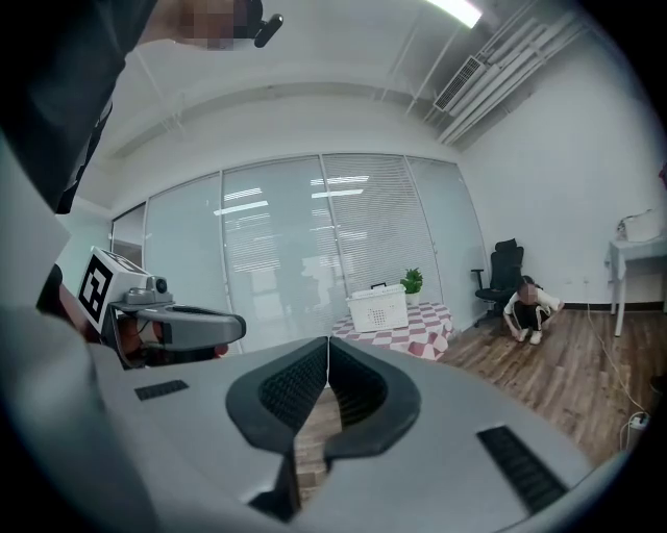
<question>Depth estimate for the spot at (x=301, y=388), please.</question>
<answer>About 0.08 meters</answer>
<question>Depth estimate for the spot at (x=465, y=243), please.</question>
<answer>About 1.77 meters</answer>
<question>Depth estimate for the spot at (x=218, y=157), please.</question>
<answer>About 1.39 meters</answer>
